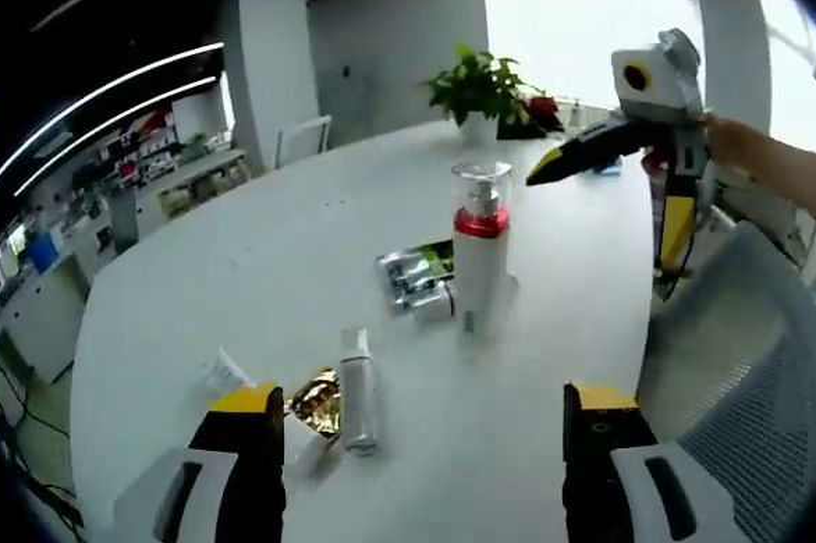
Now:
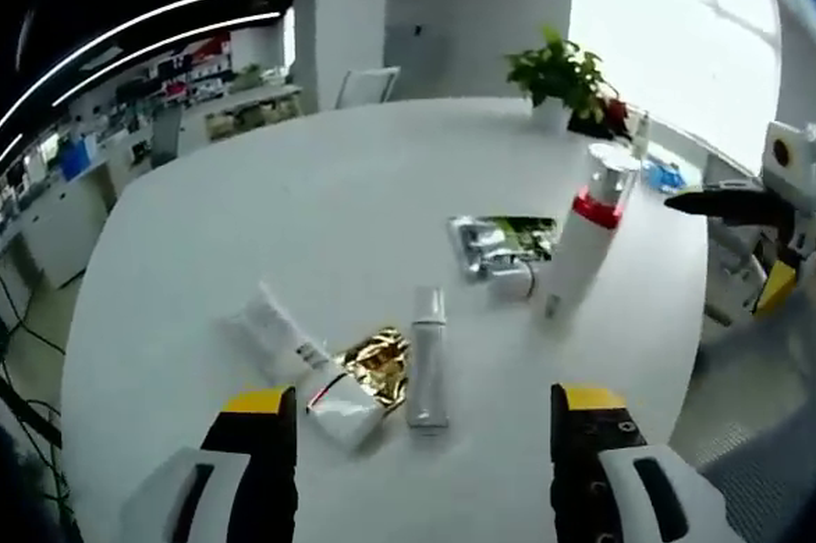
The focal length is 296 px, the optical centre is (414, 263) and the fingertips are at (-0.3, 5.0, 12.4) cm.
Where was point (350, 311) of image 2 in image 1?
[294, 359]
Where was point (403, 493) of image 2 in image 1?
[353, 510]
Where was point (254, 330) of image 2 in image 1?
[217, 389]
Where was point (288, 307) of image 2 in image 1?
[242, 365]
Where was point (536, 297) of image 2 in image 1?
[457, 315]
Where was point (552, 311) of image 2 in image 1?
[470, 325]
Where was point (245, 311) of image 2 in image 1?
[208, 373]
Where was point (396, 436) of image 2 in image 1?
[340, 460]
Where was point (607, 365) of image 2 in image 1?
[542, 363]
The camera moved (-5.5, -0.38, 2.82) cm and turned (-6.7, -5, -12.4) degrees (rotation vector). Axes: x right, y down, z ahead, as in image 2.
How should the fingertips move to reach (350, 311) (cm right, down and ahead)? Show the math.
Same point in image 1: (294, 359)
Lens distortion: too large to triangulate
Estimated depth ≈ 26.4 cm
Right of the camera ≈ -5.9 cm
Down from the camera ≈ 4.4 cm
From the fingertips = (right, down, depth) − fingertips = (-5.9, 4.4, 26.4) − (-0.3, 5.0, 12.4) = (-5.6, -0.6, 14.0) cm
Between the fingers? no
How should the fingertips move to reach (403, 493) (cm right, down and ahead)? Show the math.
Same point in image 1: (353, 510)
Lens distortion: too large to triangulate
Estimated depth ≈ 14.7 cm
Right of the camera ≈ -0.7 cm
Down from the camera ≈ 14.7 cm
From the fingertips = (right, down, depth) − fingertips = (-0.7, 14.7, 14.7) − (-0.3, 5.0, 12.4) = (-0.4, 9.7, 2.3) cm
Between the fingers? no
